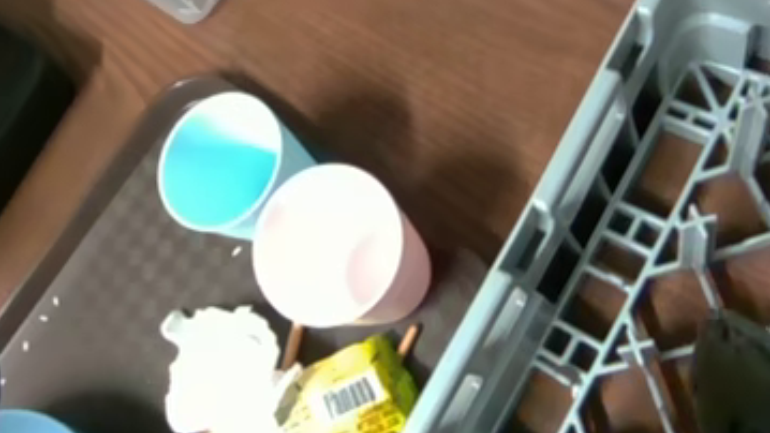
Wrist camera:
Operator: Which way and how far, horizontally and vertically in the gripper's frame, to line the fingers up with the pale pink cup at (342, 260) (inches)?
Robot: left 0.2, down 5.8
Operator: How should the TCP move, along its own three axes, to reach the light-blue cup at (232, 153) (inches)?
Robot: left 2.7, down 4.6, forward 11.4
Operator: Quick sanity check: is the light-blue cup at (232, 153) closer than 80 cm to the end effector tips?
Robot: yes
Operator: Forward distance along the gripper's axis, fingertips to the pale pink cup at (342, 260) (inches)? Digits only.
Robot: 8.9
